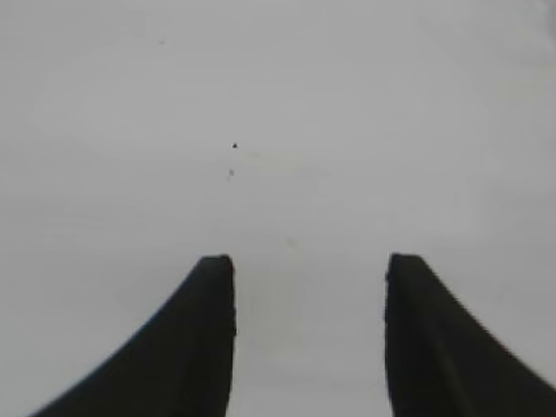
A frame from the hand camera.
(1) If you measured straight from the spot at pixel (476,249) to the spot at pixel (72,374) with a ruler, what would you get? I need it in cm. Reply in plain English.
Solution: I'd say 22.1 centimetres.
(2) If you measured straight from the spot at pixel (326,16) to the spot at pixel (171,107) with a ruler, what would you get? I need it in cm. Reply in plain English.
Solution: I'd say 13.0 centimetres.
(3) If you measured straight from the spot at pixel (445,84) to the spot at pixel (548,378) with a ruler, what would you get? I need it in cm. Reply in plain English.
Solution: I'd say 19.2 centimetres.
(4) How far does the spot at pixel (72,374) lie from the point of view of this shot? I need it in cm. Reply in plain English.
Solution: Roughly 36.6 centimetres.
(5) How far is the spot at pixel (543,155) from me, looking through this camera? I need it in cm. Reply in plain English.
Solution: Maybe 40.6 centimetres.
